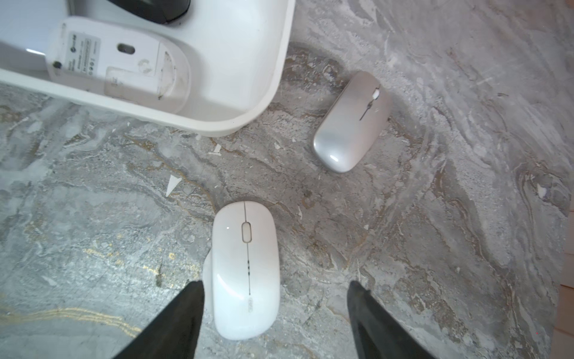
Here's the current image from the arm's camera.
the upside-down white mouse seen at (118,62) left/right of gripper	Left.
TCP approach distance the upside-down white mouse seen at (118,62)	10.4 cm.
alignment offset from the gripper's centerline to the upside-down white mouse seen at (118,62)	11.7 cm left; 9.3 cm up.
